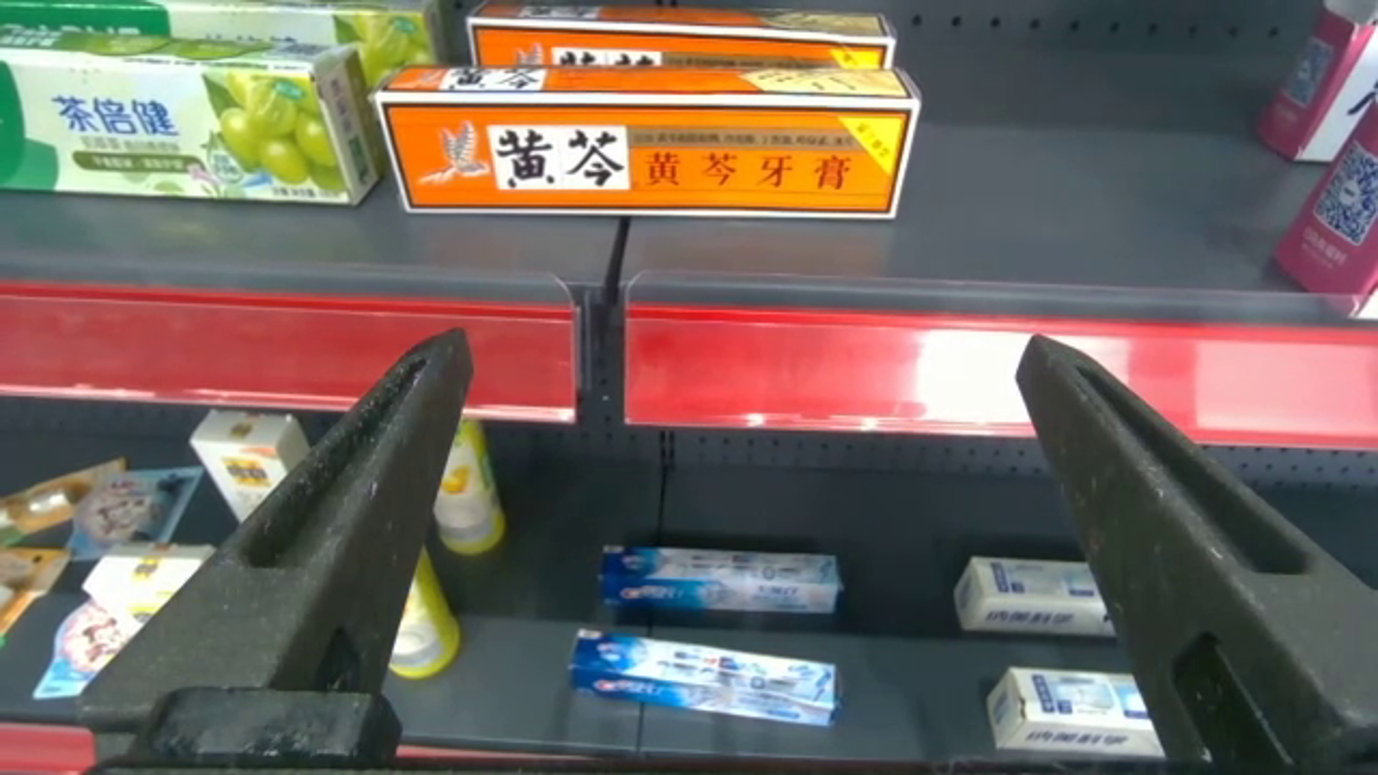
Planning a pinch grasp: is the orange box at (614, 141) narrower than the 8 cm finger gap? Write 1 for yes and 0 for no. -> 1
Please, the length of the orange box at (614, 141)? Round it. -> close to 19 cm
